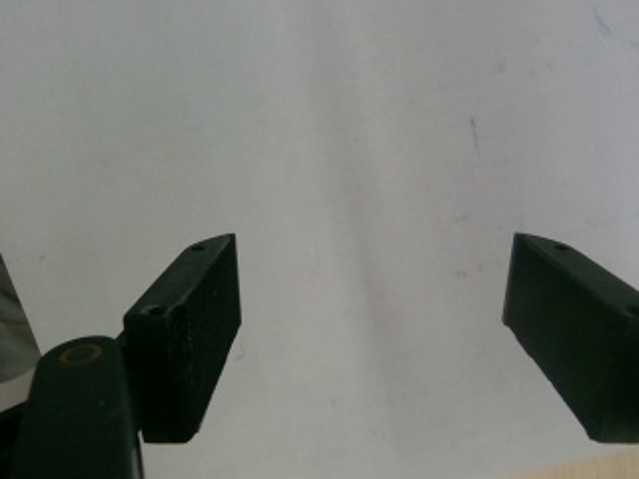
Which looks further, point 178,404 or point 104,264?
point 104,264

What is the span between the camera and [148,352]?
0.233 feet

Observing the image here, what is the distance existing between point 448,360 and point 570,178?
0.105 meters

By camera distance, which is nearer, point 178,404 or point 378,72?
point 178,404

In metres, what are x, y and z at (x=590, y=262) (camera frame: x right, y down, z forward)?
(0.055, 0.005, 0.085)

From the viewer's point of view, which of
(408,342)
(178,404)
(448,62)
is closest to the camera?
(178,404)

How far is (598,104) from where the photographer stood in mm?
192

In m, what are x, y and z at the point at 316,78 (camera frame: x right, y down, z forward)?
(-0.001, -0.073, 0.197)

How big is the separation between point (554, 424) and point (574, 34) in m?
0.189

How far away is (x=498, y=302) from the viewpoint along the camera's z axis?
0.209 m

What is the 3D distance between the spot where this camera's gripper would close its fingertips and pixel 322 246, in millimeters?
98

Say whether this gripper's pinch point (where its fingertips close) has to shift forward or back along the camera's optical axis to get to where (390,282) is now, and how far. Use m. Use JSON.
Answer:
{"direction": "forward", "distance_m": 0.098}

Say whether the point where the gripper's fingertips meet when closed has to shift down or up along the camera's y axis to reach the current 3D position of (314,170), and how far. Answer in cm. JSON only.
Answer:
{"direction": "up", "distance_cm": 3.9}

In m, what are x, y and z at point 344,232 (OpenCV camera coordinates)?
(0.012, -0.003, 0.207)

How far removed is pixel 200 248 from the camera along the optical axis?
10.1cm

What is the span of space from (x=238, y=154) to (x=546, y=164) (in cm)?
14.3

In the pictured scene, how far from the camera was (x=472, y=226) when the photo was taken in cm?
20.4

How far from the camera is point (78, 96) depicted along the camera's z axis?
0.669 feet

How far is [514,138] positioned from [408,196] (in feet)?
0.180

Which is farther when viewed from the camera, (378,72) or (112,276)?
(112,276)

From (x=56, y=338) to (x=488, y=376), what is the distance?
21.9 cm

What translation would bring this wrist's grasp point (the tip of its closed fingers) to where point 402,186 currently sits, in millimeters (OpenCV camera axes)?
(27, -31, 91)

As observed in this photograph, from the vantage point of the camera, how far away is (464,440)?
8.75 inches

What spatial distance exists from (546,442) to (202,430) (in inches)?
7.04

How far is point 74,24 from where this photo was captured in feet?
0.654

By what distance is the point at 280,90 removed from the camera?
0.199 metres

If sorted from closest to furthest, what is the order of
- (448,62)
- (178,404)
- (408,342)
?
(178,404), (448,62), (408,342)
